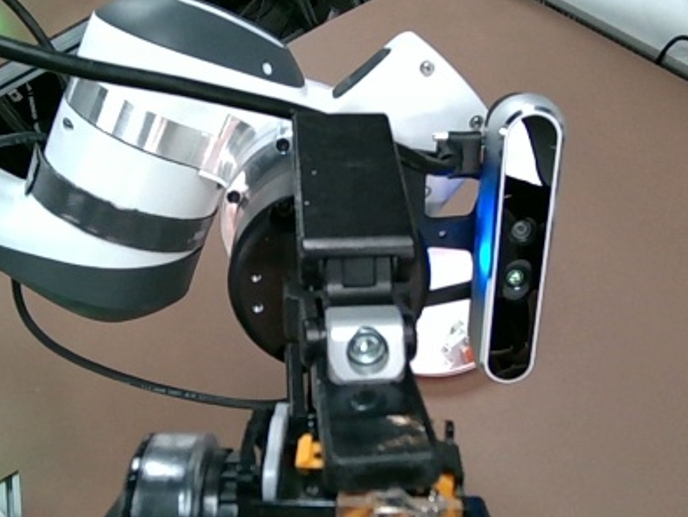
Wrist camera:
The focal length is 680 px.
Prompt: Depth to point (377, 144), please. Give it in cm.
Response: 20.5 centimeters from the camera.

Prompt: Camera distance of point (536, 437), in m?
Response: Approximately 0.592 meters.

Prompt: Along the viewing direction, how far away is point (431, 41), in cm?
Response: 108.1 centimeters, roughly.

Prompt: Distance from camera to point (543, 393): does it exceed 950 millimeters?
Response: No

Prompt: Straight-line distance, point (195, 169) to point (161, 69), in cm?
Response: About 4.4 centimeters apart.

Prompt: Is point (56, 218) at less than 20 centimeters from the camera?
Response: No

